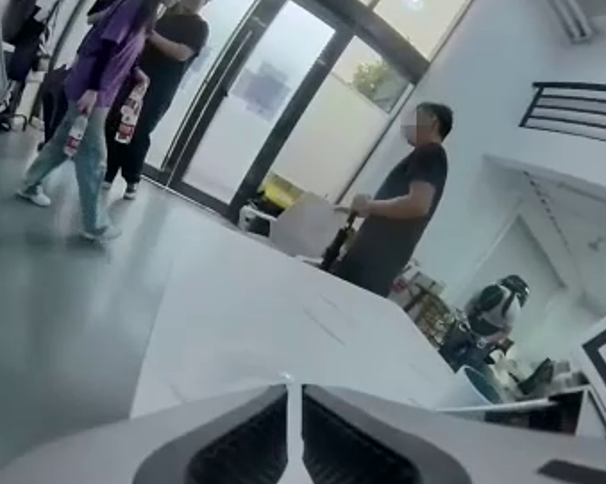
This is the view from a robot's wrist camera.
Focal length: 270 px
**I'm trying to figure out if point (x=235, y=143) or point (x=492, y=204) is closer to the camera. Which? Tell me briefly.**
It's point (x=235, y=143).

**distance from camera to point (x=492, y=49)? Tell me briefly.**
The camera is 2.41 metres from point (x=492, y=49).

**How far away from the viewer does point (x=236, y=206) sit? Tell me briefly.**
Approximately 2.88 metres.

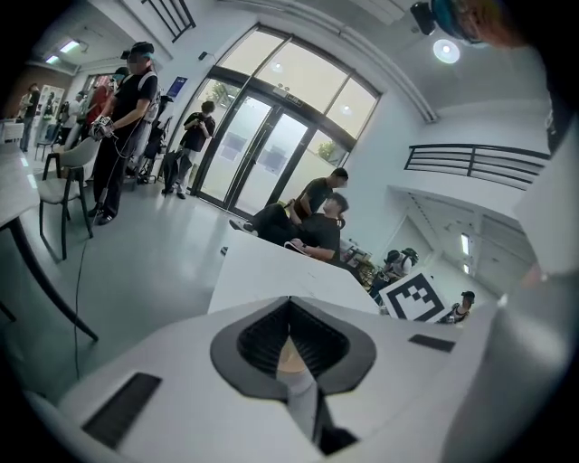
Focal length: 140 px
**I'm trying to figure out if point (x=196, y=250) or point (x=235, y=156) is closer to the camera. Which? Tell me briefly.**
It's point (x=196, y=250).

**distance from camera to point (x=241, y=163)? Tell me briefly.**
The camera is 2.44 metres from point (x=241, y=163).

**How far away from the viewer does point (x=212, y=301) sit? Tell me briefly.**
Approximately 0.22 metres.

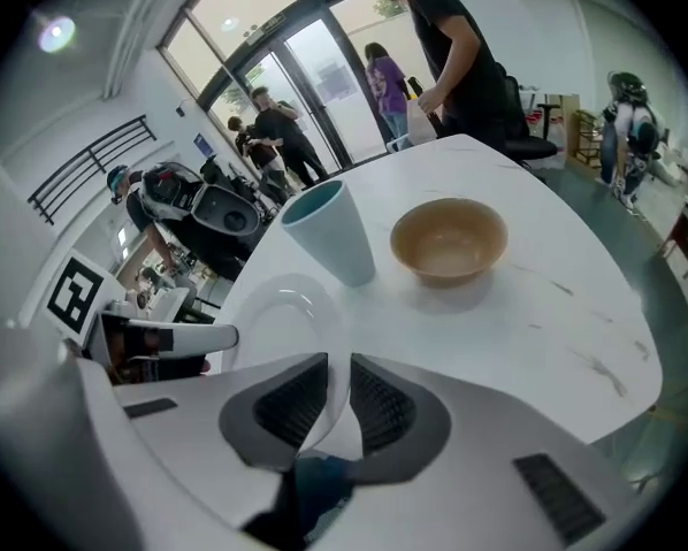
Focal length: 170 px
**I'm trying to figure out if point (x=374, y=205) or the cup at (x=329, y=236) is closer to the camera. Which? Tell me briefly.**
It's the cup at (x=329, y=236).

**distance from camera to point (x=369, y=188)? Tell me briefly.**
The camera is 0.39 metres from point (x=369, y=188).

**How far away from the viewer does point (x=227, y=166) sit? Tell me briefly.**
Approximately 2.28 metres.

